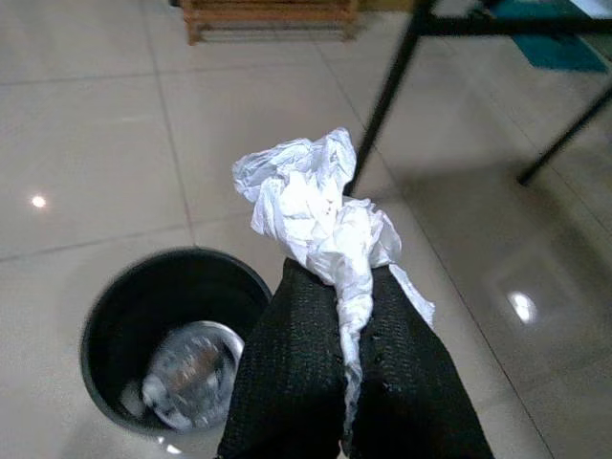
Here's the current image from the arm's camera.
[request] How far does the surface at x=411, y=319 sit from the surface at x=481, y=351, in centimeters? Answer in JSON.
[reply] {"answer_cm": 85}
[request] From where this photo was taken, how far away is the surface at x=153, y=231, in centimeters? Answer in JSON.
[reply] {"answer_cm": 84}
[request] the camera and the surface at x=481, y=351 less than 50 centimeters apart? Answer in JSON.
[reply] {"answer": false}
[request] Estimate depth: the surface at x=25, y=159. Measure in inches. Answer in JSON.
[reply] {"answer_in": 35}
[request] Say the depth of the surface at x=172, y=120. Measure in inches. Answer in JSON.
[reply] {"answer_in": 40}
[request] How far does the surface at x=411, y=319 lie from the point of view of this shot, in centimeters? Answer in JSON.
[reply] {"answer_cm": 6}
